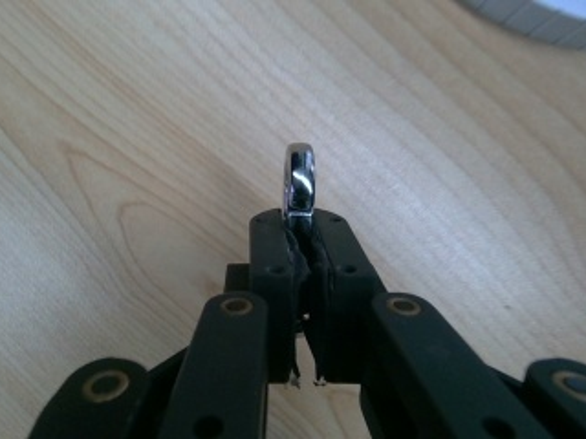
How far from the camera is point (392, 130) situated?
0.148 meters

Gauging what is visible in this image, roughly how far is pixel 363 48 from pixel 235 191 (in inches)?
2.77

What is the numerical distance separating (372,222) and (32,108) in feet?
0.426

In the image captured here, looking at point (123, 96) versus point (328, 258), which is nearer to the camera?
point (328, 258)

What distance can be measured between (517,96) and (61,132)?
167 millimetres

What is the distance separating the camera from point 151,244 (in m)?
0.138

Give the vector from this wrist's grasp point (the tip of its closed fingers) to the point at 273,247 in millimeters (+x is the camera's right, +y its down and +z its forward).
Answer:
(-4, 0, -23)

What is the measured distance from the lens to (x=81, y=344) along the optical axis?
0.135 meters

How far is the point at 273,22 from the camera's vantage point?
0.476 feet

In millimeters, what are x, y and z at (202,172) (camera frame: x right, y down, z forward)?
(-33, -17, 141)

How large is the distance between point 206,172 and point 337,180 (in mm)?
47

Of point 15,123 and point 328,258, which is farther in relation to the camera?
point 15,123

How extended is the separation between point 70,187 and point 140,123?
0.111 ft

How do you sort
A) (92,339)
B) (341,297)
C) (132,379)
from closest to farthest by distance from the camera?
(132,379), (341,297), (92,339)

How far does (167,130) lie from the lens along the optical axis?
0.461ft

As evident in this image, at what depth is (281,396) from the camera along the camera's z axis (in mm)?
140

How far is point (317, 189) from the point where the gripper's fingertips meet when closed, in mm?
37

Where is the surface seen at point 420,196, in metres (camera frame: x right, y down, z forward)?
(0.046, -0.008, 0.148)

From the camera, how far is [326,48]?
147 millimetres

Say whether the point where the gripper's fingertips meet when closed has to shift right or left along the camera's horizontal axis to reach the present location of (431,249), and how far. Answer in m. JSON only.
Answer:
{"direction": "right", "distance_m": 0.050}

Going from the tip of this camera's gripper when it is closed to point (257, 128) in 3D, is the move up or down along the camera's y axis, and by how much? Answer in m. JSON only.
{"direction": "up", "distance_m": 0.039}

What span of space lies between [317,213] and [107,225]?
0.077 m

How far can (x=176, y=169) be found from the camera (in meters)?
0.140

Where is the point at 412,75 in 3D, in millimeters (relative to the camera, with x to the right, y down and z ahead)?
(44, -53, 149)

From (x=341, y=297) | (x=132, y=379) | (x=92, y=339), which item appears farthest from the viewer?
(x=92, y=339)

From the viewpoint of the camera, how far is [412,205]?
0.484 feet

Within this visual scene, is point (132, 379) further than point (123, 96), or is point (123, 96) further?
point (123, 96)
